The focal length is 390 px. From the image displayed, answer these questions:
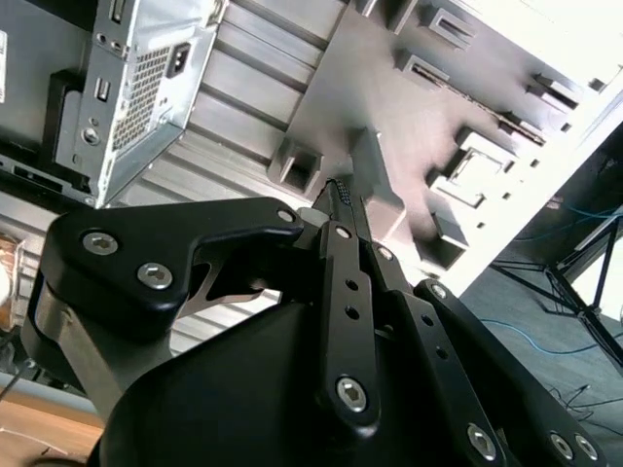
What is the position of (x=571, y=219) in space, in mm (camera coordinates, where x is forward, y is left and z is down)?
(1345, -921, -39)

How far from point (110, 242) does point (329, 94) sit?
29.5cm

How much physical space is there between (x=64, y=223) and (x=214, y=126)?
309mm

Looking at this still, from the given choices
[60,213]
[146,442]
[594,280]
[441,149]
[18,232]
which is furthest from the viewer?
[594,280]

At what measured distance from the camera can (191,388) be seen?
6.1 cm

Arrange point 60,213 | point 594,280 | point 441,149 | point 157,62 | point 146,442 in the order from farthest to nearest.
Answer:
point 594,280 → point 441,149 → point 157,62 → point 60,213 → point 146,442

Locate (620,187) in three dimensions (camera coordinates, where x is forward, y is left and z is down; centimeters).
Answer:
(126.5, -103.0, -14.3)

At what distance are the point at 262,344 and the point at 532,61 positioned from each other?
1.148 ft

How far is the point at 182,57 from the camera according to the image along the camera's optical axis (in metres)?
0.306

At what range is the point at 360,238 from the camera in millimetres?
131

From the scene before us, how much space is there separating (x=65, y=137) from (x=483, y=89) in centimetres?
31.5

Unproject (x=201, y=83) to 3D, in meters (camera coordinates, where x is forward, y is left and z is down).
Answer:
(0.346, 0.098, -0.133)

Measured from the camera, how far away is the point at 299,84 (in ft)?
1.125

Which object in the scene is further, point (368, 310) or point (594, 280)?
point (594, 280)

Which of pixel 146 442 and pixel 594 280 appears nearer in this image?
pixel 146 442

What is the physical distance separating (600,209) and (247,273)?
157.6cm

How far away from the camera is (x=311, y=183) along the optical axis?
34.2 centimetres

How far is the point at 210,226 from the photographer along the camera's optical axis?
9.6cm

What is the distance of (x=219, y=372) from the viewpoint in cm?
6.6

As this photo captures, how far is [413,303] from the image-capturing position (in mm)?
102

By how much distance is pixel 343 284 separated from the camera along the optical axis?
9.5 centimetres

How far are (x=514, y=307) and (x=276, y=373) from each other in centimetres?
174.6

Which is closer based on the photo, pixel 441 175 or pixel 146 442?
pixel 146 442
